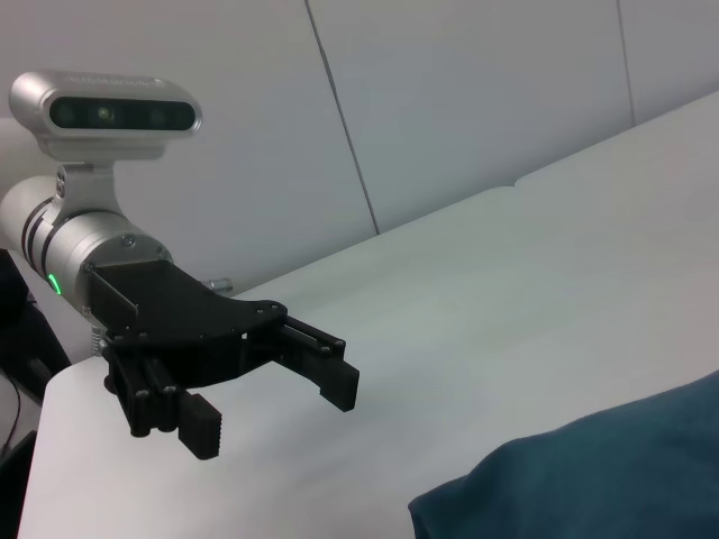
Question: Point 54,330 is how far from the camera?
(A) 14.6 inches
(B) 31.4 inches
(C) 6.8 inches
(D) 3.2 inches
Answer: B

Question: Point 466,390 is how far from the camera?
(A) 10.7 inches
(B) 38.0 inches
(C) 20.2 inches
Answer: C

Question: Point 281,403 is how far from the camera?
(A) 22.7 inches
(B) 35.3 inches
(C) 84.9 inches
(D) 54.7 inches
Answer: A

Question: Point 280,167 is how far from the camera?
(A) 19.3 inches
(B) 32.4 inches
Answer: B

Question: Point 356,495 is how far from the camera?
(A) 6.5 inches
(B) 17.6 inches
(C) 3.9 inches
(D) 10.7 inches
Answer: B

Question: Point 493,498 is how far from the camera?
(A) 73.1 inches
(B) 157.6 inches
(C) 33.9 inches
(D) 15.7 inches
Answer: D

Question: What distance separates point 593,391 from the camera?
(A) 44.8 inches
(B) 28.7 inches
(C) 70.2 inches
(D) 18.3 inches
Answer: D

